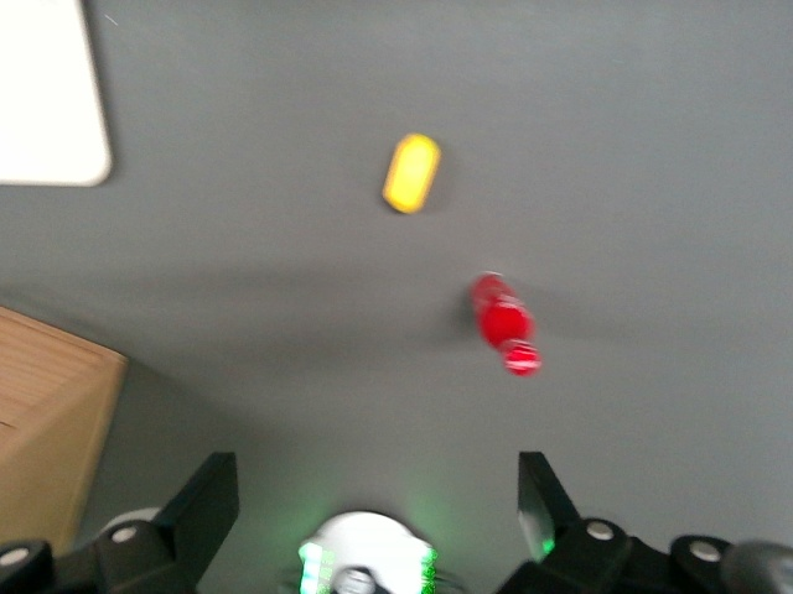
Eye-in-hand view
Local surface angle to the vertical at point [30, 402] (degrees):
2°
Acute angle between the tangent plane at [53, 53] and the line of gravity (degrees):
89°
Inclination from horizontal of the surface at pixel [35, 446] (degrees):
88°
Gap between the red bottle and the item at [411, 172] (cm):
11.1 cm
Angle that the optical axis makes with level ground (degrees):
70°
